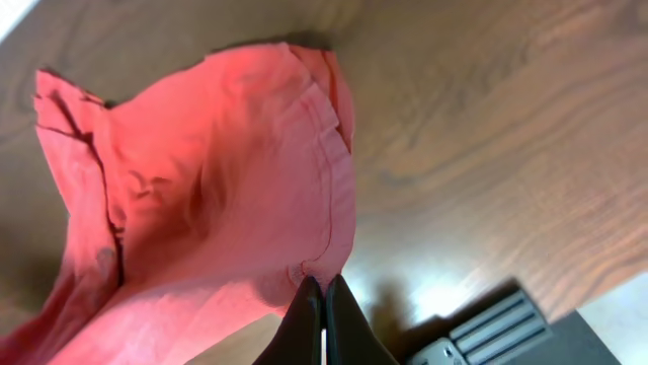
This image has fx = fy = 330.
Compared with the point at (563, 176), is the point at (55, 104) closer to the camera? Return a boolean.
false
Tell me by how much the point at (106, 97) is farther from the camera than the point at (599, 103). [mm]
121 millimetres, approximately.
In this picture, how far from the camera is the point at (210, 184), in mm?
460 millimetres, roughly.
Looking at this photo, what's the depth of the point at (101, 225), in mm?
The camera is 487 millimetres from the point at (101, 225).
